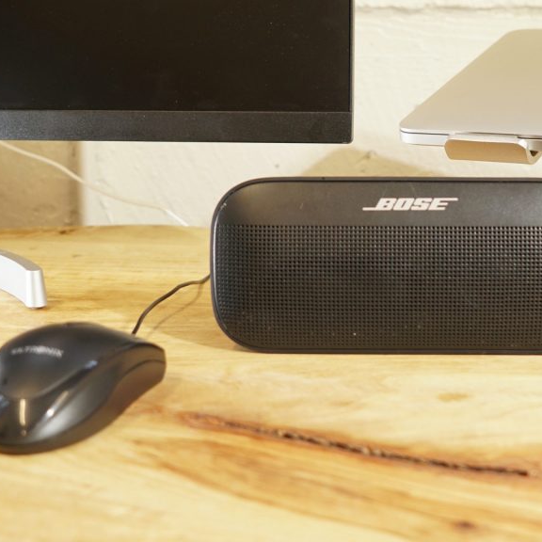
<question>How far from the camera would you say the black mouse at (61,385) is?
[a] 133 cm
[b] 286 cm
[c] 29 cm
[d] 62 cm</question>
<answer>[d] 62 cm</answer>
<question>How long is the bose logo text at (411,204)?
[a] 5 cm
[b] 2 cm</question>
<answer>[a] 5 cm</answer>
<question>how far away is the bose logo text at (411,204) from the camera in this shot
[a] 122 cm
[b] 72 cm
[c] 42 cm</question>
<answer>[b] 72 cm</answer>
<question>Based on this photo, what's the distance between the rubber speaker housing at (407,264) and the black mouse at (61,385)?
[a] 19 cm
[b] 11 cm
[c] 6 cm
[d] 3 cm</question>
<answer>[a] 19 cm</answer>
